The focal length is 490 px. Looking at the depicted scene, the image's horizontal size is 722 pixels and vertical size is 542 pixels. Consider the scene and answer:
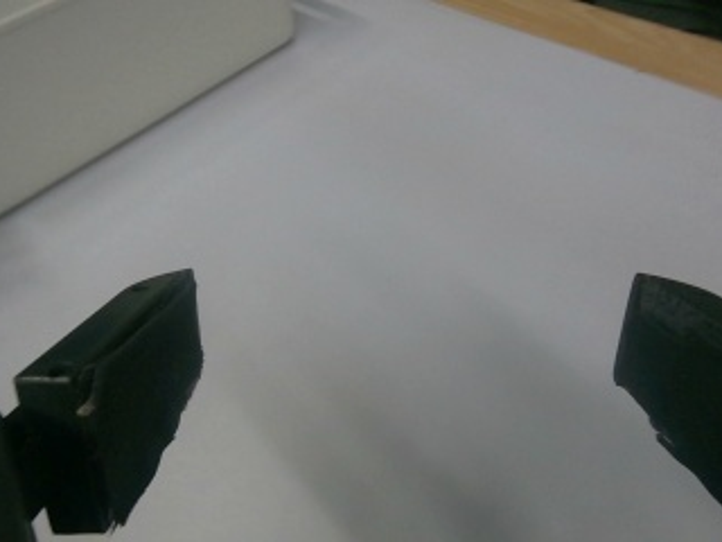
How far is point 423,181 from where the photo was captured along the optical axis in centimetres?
28.2

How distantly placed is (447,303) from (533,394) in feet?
0.18

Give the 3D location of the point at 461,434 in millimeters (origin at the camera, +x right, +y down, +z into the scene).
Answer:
(40, 66, 197)

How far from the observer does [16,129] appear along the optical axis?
271 millimetres

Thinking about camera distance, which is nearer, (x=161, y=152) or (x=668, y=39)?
(x=161, y=152)

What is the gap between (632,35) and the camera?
380mm

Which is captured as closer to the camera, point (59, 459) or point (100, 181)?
point (59, 459)

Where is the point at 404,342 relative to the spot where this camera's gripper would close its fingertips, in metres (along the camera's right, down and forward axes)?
(0.012, 0.026, 0.111)

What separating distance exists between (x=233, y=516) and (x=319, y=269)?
0.388 feet

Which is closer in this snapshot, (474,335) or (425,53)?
(474,335)

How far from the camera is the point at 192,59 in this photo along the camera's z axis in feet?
1.07

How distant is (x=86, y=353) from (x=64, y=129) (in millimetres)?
284

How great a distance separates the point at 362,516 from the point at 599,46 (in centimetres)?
37.1

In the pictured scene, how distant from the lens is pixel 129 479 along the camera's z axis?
6.7cm

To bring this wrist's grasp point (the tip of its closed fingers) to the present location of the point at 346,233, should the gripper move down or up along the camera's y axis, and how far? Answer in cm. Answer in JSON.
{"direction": "up", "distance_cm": 2.6}

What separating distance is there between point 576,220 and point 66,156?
301mm

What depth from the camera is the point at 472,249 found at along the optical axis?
251 mm

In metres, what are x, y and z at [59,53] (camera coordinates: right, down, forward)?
(-0.165, -0.119, 0.265)

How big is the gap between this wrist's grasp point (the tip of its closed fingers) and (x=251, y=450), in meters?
0.12

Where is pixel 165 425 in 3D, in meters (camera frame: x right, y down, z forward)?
(-0.031, 0.024, 0.077)

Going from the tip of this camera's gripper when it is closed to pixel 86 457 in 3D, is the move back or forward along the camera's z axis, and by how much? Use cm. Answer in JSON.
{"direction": "back", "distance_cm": 5.2}

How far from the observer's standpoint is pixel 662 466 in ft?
0.60

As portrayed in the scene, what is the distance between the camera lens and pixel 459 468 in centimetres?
19.0

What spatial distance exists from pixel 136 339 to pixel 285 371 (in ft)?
0.51

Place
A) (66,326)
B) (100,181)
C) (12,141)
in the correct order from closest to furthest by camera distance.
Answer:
1. (66,326)
2. (12,141)
3. (100,181)

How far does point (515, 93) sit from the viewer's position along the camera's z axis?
32.2 cm

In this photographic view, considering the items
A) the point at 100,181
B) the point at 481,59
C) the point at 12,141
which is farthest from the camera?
the point at 481,59
